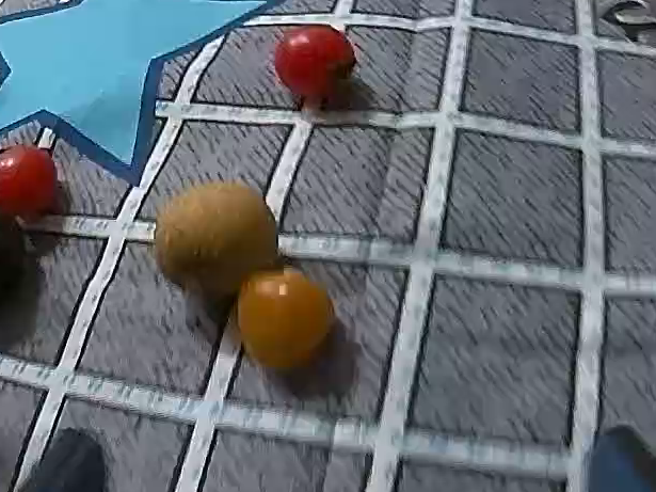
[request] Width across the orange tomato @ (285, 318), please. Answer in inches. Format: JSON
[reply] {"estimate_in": 0.8}
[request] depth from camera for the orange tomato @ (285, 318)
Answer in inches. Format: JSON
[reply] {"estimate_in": 5.1}
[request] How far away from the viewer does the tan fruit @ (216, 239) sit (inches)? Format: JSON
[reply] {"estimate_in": 5.3}
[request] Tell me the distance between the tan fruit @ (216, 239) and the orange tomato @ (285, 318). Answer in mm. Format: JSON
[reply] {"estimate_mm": 22}
